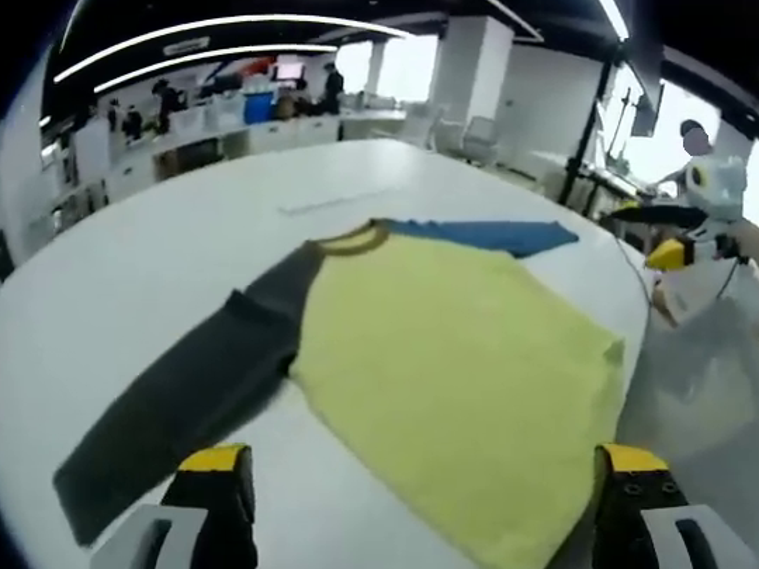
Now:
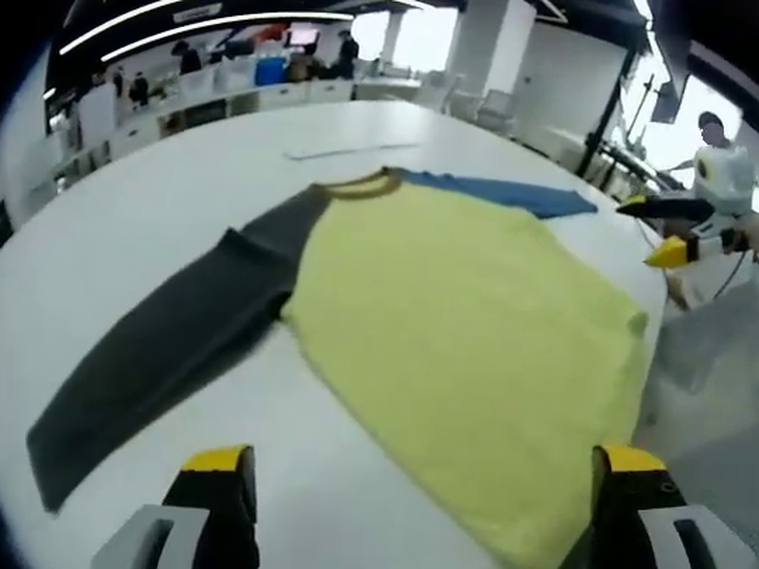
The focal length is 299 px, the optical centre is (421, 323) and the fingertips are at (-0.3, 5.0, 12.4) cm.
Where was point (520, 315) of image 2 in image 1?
[499, 358]
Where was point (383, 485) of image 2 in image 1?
[384, 517]
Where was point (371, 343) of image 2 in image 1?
[369, 394]
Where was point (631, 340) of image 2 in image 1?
[607, 369]
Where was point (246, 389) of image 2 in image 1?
[263, 440]
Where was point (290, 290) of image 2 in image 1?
[295, 349]
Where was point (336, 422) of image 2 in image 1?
[342, 464]
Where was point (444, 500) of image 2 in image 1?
[438, 524]
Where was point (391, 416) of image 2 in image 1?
[388, 457]
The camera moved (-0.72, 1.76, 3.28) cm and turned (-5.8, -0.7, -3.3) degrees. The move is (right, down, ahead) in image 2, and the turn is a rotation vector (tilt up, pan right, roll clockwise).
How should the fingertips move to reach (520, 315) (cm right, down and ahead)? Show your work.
Same point in image 1: (499, 358)
Lens distortion: too large to triangulate
Estimated depth: about 25.4 cm
Right of the camera: about 8.8 cm
Down from the camera: about -0.7 cm
Offset = (right, down, depth) - fingertips = (8.8, -0.7, 25.4) - (-0.3, 5.0, 12.4) = (9.1, -5.7, 13.0) cm
Between the fingers? no
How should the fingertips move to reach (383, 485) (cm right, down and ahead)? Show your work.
Same point in image 1: (384, 517)
Lens distortion: too large to triangulate
Estimated depth: about 14.5 cm
Right of the camera: about -2.1 cm
Down from the camera: about 8.8 cm
Offset = (right, down, depth) - fingertips = (-2.1, 8.8, 14.5) - (-0.3, 5.0, 12.4) = (-1.8, 3.8, 2.1) cm
Between the fingers? no
